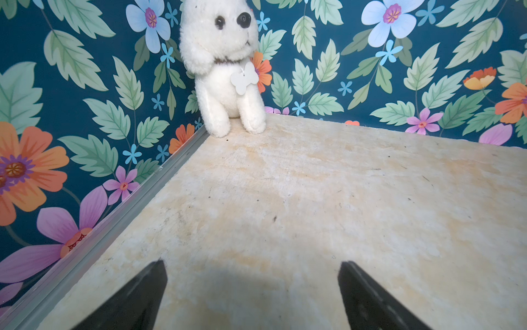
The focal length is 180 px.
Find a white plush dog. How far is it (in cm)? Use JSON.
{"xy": [225, 65], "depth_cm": 32.4}
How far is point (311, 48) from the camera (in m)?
0.383
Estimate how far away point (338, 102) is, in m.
0.419
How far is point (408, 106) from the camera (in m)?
0.380
